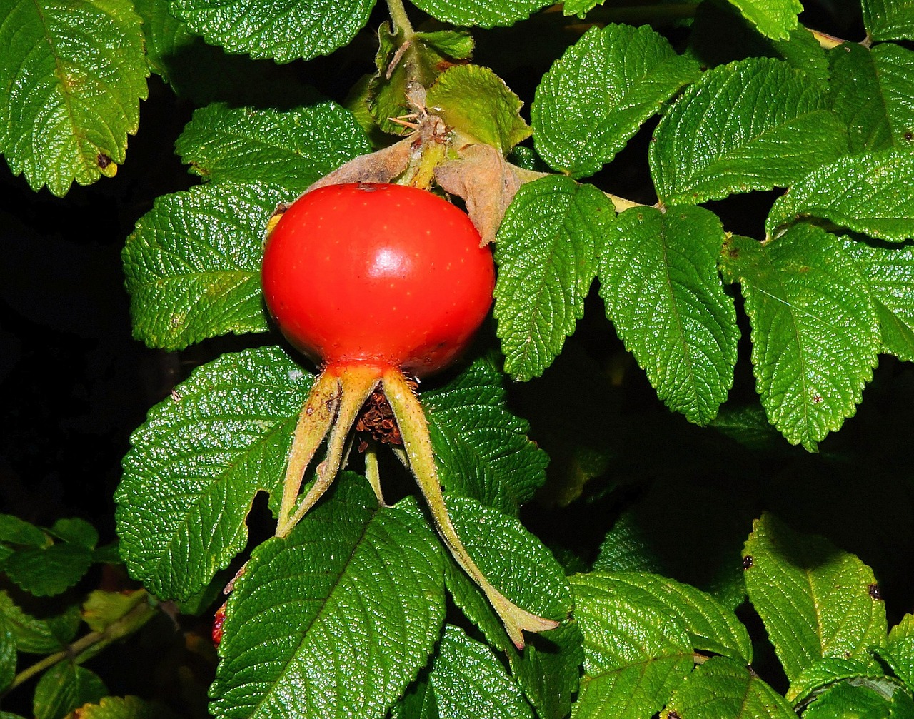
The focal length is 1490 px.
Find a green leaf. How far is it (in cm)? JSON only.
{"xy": [206, 468], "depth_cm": 16.0}
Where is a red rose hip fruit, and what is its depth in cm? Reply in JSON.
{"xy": [378, 333], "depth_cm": 14.8}
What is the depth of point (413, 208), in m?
0.148
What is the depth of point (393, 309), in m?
0.146
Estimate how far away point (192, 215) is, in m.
0.169
